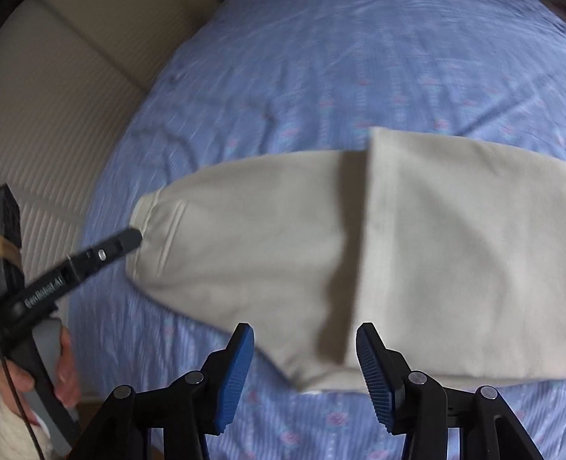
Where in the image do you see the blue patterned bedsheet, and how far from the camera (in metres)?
(342, 57), 0.380 metres

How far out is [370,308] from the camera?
231mm

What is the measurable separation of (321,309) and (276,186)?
0.162 m

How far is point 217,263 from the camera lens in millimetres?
322

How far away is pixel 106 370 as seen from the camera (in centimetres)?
40.7

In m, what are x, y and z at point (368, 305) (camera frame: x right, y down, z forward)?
(0.084, 0.074, 0.233)

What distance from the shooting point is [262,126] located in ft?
1.267

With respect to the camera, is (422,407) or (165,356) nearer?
(422,407)

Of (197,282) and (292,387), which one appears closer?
(292,387)

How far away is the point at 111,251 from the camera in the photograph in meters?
0.144

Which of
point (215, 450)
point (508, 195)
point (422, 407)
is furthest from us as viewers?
point (215, 450)

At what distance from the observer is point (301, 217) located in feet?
0.964

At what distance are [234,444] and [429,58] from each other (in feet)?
2.181

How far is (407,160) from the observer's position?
0.245m

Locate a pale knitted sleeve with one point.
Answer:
[6,443]

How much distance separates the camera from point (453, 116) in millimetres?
262

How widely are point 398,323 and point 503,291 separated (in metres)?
0.120

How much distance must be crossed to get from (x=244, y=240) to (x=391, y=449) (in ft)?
0.985

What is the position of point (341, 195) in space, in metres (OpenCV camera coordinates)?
(0.065, -0.040, 0.282)
